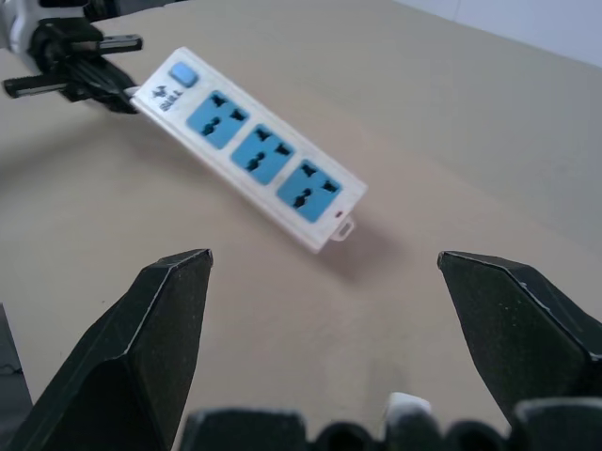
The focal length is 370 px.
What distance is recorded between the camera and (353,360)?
0.240 m

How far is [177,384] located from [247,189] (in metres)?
0.191

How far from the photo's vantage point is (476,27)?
57.7 centimetres

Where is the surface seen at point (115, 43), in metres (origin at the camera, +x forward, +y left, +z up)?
(0.345, 0.170, 0.171)

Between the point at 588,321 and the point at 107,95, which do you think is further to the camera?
the point at 107,95

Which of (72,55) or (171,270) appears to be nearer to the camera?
(171,270)

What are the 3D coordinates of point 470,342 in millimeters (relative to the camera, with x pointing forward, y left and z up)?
(87, -41, -28)

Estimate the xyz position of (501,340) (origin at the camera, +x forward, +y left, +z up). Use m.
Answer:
(0.075, -0.042, -0.023)

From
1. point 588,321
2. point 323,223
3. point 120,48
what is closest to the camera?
point 588,321

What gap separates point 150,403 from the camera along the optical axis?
0.062 m

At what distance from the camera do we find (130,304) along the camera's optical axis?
0.066 metres

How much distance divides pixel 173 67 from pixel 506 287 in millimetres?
269

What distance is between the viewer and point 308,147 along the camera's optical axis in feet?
0.856

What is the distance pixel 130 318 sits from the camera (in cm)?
6.3

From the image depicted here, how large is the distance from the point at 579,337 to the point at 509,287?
0.049ft

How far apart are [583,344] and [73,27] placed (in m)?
0.412

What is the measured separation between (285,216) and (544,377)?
0.198m

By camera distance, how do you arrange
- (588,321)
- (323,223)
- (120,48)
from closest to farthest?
(588,321) < (323,223) < (120,48)

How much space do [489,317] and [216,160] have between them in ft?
0.704

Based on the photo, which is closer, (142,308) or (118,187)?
(142,308)

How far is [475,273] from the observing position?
0.277 ft

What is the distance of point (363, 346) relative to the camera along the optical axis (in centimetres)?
24.7

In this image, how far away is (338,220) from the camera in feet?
0.835
